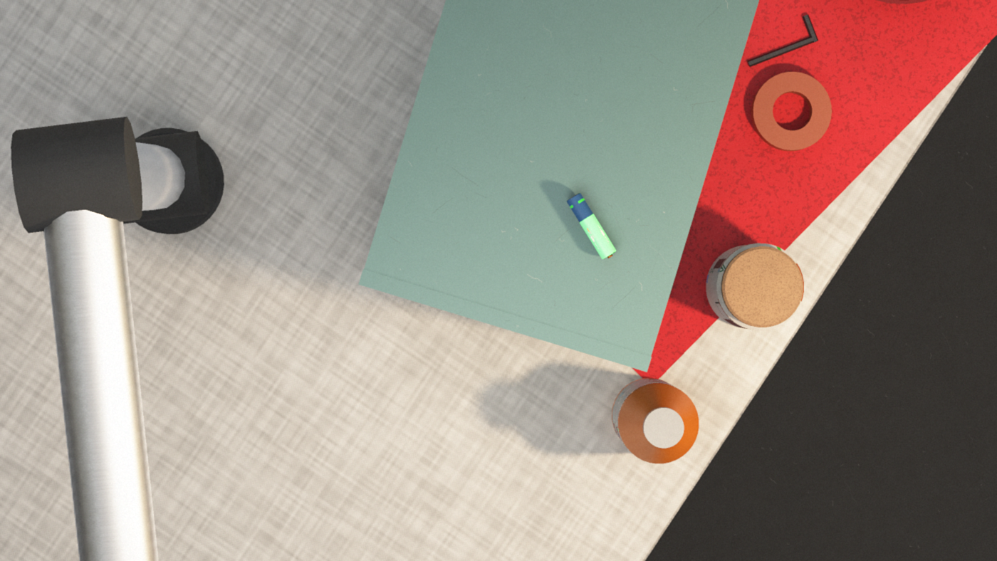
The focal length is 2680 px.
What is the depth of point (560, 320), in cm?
171.3
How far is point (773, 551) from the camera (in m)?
3.07
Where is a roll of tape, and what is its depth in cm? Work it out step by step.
Position in the image: (814, 102)
Endpoints: (763, 140), (819, 83)
Span in pixels = sqrt((819 - 763)^2 + (140 - 83)^2) = 80 px
Real span: about 6.5 cm
Distance = focal length * real span / span in pixels = 2680 * 6.5 / 80 = 217.8 cm
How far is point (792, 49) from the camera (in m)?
2.18
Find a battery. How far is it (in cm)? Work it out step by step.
Position in the image: (591, 226)
Endpoints: (573, 196), (610, 256)
Span in pixels = sqrt((610 - 573)^2 + (256 - 196)^2) = 70 px
Real span: about 4.5 cm
Distance = focal length * real span / span in pixels = 2680 * 4.5 / 70 = 172.3 cm
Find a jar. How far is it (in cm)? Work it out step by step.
Position in the image: (755, 286)
Endpoints: (754, 243), (754, 329)
Span in pixels = 329 - 243 = 86 px
Real span: about 6.6 cm
Distance = focal length * real span / span in pixels = 2680 * 6.6 / 86 = 205.7 cm
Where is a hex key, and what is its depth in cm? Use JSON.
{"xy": [790, 46], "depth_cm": 218.2}
